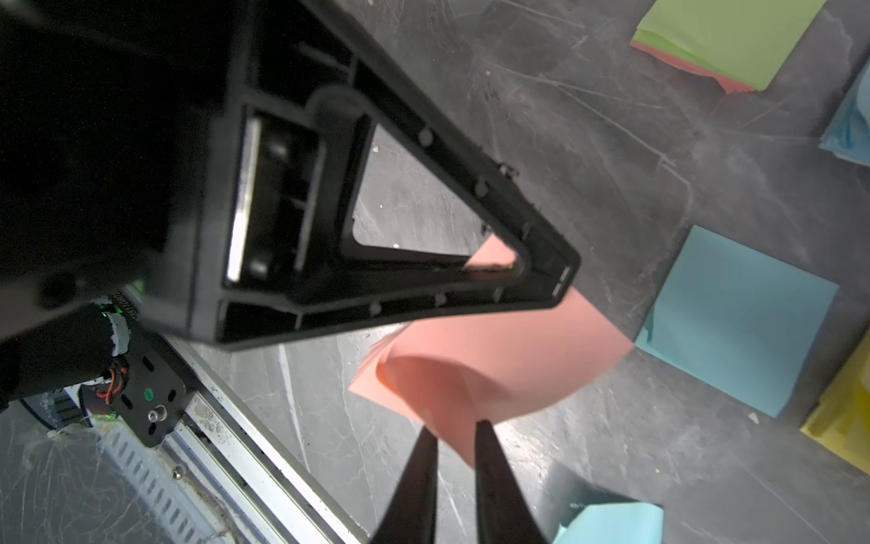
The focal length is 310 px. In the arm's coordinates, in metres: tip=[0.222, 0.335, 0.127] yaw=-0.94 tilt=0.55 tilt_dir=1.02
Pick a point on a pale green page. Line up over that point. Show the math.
Pale green page: at (741, 36)
Where the gripper would land: (450, 439)
Offset right in the picture ≈ 0.142 m
Offset up in the picture ≈ 0.174 m
Picture right, in the arm's axes = (cos(yaw), sin(yaw)) = (cos(-0.94), sin(-0.94)) = (0.590, -0.808)
Picture up, in the arm's axes = (-sin(yaw), cos(yaw)) = (0.808, 0.590)
Move = offset right × picture right + offset up × picture up = 0.142 × (0.590, -0.808) + 0.174 × (0.808, 0.590) = (0.224, -0.012) m
Goal = tip + move = (0.222, 0.335) + (0.224, -0.012) = (0.446, 0.323) m
Distance to move = √(0.224² + (-0.012)²) = 0.224 m
Lined up before the move (within 0.02 m)? 0.224 ≥ 0.02, so no
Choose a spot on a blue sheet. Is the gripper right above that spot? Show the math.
Blue sheet: at (738, 312)
Where the gripper would land: (450, 439)
Offset right in the picture ≈ 0.143 m
Offset up in the picture ≈ 0.029 m
Picture right, in the arm's axes = (cos(yaw), sin(yaw)) = (cos(-0.94), sin(-0.94)) = (0.590, -0.808)
Picture up, in the arm's axes = (-sin(yaw), cos(yaw)) = (0.808, 0.590)
Move = offset right × picture right + offset up × picture up = 0.143 × (0.590, -0.808) + 0.029 × (0.808, 0.590) = (0.108, -0.098) m
Goal = tip + move = (0.222, 0.335) + (0.108, -0.098) = (0.330, 0.237) m
Distance to move = √(0.108² + (-0.098)²) = 0.146 m
Lined up (within 0.02 m)? 0.146 ≥ 0.02, so no
